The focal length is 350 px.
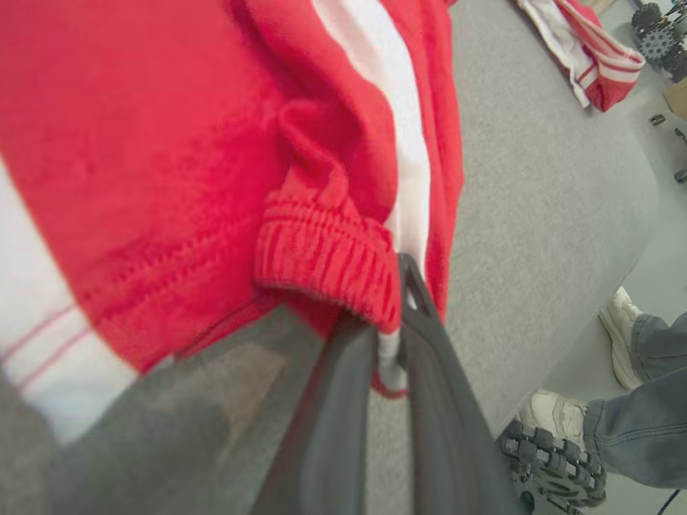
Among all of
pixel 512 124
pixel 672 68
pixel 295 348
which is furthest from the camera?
pixel 672 68

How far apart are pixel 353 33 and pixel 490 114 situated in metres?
0.14

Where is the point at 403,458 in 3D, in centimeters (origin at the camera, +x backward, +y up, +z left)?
(-13.5, -7.8, -2.3)

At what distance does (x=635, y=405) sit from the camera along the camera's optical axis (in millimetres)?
532

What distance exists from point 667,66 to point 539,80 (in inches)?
126.51

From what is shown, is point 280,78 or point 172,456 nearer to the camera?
point 172,456

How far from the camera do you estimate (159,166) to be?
0.366ft

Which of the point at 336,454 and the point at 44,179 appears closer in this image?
the point at 336,454

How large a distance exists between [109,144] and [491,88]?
0.23m

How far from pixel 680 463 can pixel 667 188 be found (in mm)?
1518

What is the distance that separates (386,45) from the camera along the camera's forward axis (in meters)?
0.12

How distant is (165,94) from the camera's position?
0.376ft

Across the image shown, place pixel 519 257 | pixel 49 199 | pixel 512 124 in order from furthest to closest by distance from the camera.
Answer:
pixel 512 124 → pixel 519 257 → pixel 49 199

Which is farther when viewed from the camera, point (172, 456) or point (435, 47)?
point (435, 47)

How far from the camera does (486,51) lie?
0.25m

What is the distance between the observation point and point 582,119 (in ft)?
0.99

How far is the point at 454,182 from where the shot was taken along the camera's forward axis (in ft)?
0.54

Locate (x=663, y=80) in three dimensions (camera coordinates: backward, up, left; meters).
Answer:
(-2.119, 1.235, -2.223)

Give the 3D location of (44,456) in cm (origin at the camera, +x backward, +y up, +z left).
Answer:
(-8.7, -4.8, 7.1)

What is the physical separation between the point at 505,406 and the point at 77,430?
0.17 meters

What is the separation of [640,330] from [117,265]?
0.96 meters

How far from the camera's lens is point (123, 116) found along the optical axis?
0.11 m

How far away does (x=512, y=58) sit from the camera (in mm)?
268
